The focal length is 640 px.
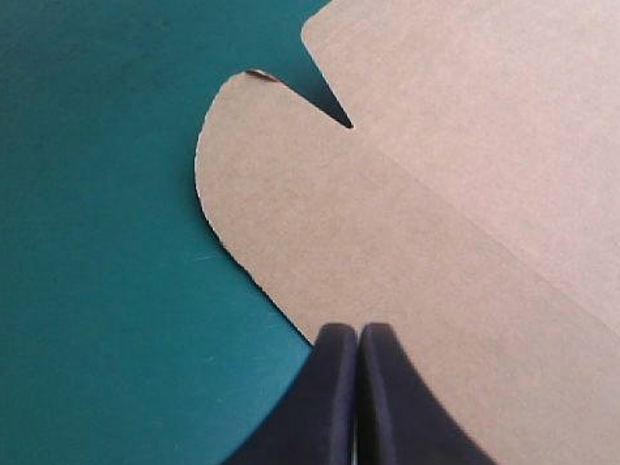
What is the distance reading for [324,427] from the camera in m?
0.084

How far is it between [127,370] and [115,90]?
0.233 metres

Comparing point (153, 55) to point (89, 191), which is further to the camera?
point (153, 55)

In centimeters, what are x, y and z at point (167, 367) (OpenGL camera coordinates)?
(-6.6, -6.3, -31.2)

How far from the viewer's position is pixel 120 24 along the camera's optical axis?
523 millimetres

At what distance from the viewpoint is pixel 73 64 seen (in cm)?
49.0

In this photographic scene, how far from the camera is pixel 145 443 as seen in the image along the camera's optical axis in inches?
11.39

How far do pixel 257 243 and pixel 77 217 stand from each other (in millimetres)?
109

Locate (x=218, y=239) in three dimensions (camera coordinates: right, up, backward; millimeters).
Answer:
(-51, -4, -364)

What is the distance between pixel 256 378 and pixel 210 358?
2.5 cm

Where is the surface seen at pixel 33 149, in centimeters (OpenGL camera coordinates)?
(-17.8, 5.4, -42.9)

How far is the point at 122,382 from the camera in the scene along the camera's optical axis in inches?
12.16

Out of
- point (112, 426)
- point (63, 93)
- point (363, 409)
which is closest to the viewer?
point (363, 409)

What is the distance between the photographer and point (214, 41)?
503 mm

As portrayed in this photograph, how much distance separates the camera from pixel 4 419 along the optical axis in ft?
0.984

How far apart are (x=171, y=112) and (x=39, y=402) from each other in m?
0.216

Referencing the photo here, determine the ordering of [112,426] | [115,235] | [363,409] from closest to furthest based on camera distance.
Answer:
[363,409] → [112,426] → [115,235]

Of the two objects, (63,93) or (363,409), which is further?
(63,93)

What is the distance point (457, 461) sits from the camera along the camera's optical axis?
76mm

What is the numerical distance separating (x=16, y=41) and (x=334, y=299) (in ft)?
1.173

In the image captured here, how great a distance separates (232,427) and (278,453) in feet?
0.733

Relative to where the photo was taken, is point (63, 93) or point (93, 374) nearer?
point (93, 374)

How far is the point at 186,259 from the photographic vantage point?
35.5 cm
